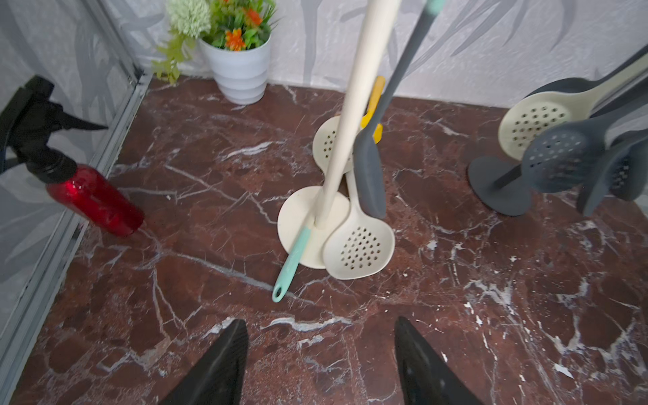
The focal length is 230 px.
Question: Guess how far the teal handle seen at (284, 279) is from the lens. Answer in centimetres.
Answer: 32.4

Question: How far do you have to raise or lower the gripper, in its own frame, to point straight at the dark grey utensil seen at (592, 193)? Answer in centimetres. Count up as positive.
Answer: -4.6

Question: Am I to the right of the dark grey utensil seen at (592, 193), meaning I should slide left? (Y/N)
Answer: N

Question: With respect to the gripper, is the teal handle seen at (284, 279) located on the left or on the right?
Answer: left

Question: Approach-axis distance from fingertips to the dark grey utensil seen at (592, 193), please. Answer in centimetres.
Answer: 22.7

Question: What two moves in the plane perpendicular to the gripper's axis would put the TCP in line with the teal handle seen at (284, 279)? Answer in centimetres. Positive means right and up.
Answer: [-5.4, -15.1]

